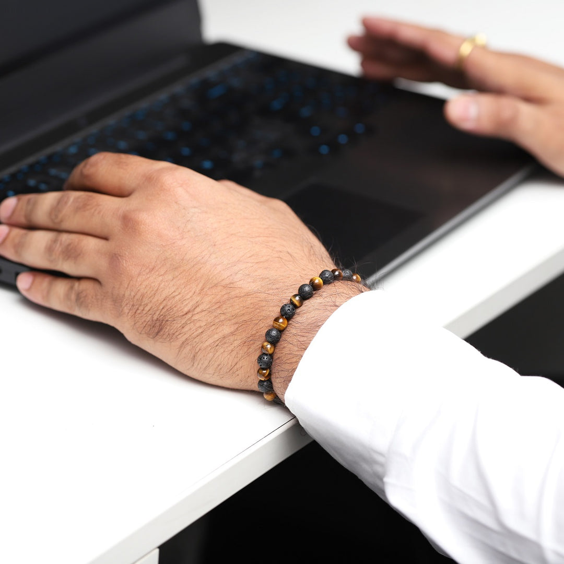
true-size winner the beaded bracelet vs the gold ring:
beaded bracelet
